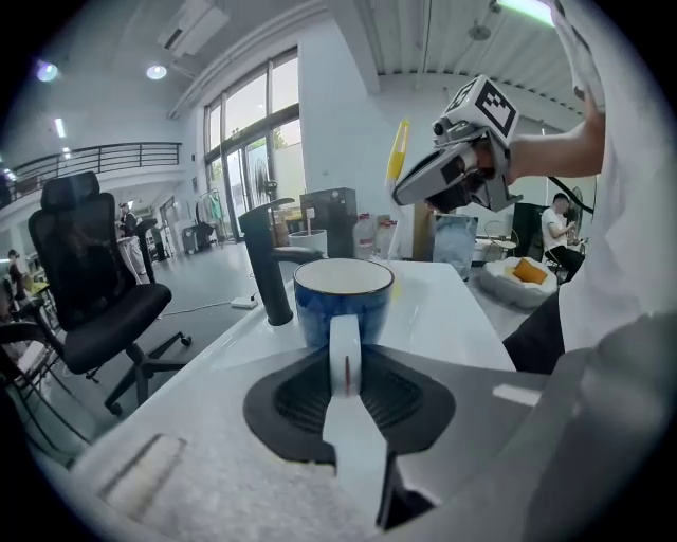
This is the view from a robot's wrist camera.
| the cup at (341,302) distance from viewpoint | 0.10 meters |
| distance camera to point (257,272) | 0.21 meters |
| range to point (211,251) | 3.26 meters |
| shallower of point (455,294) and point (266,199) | point (455,294) |
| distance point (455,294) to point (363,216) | 1.81 meters |
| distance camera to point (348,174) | 2.20 meters |
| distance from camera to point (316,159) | 2.24 meters |
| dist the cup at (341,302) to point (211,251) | 4.48 meters |
